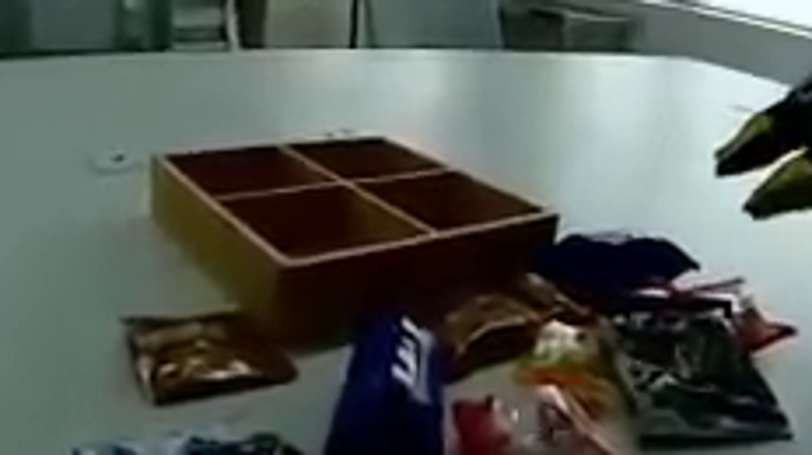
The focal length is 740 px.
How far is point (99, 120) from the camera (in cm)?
74.4
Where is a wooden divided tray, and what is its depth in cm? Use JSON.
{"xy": [309, 264], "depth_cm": 36.6}
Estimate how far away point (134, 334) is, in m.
0.339
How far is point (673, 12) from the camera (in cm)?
268.0
